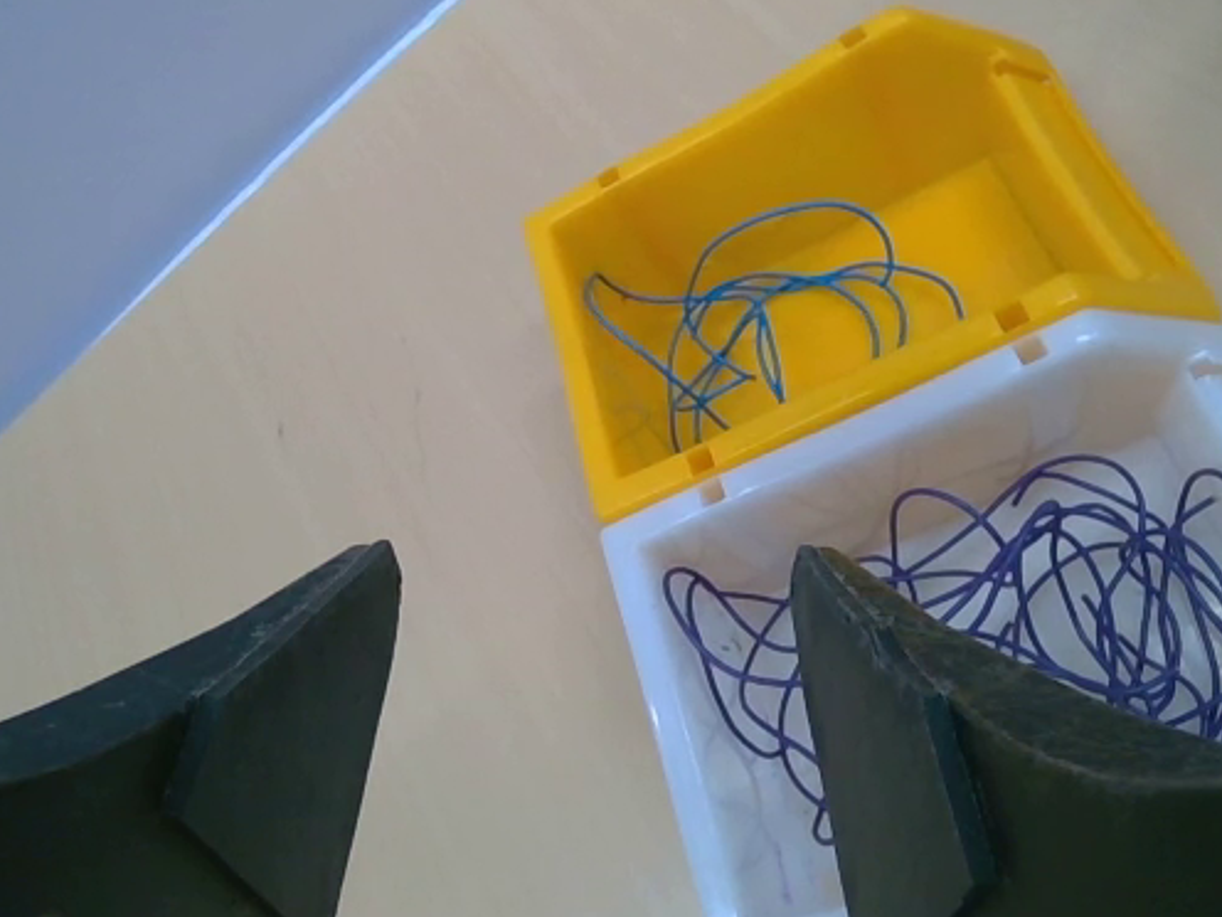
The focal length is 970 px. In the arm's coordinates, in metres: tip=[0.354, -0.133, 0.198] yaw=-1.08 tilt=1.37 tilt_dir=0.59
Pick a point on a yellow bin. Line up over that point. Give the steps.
Yellow bin: pixel (937, 124)
Going straight down, the gripper lands at: (870, 742)
Gap right in the picture ≈ 0.055 m
Gap up in the picture ≈ 0.195 m
Picture right, in the arm's axes = (cos(yaw), sin(yaw)) = (cos(-1.08), sin(-1.08)) = (0.471, -0.882)
Picture up, in the arm's axes = (-sin(yaw), cos(yaw)) = (0.882, 0.471)
Move = gap right × picture right + gap up × picture up = 0.055 × (0.471, -0.882) + 0.195 × (0.882, 0.471) = (0.198, 0.043) m
Goal = tip + move = (0.354, -0.133) + (0.198, 0.043) = (0.552, -0.090) m
Distance to move = √(0.198² + 0.043²) = 0.203 m
Lined up before moving (within 0.02 m)? 0.203 ≥ 0.02, so no
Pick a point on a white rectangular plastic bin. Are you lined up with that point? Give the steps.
White rectangular plastic bin: pixel (1161, 395)
Going straight down, the gripper lands at: (870, 742)
Gap right in the picture ≈ 0.099 m
Gap up in the picture ≈ 0.080 m
Picture right, in the arm's axes = (cos(yaw), sin(yaw)) = (cos(-1.08), sin(-1.08)) = (0.471, -0.882)
Picture up, in the arm's axes = (-sin(yaw), cos(yaw)) = (0.882, 0.471)
Move = gap right × picture right + gap up × picture up = 0.099 × (0.471, -0.882) + 0.080 × (0.882, 0.471) = (0.117, -0.050) m
Goal = tip + move = (0.354, -0.133) + (0.117, -0.050) = (0.471, -0.183) m
Distance to move = √(0.117² + (-0.050)²) = 0.127 m
Lined up (within 0.02 m)? 0.127 ≥ 0.02, so no
